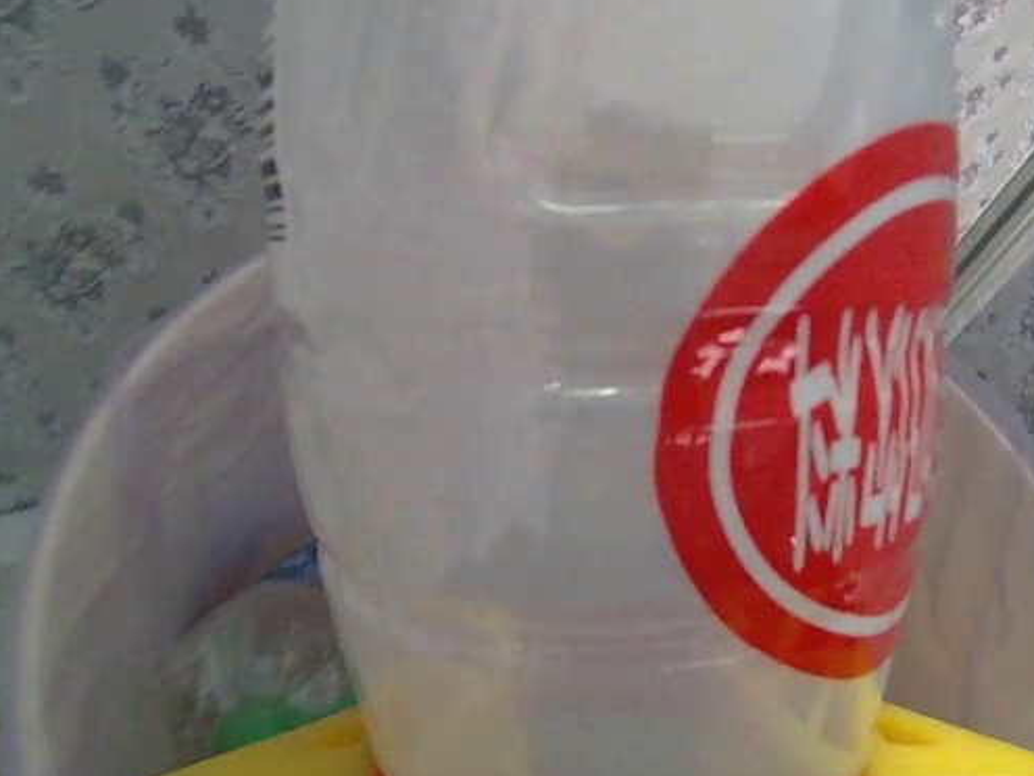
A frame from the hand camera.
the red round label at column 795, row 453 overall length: 34 millimeters.
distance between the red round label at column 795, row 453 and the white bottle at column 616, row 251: 19 millimeters.
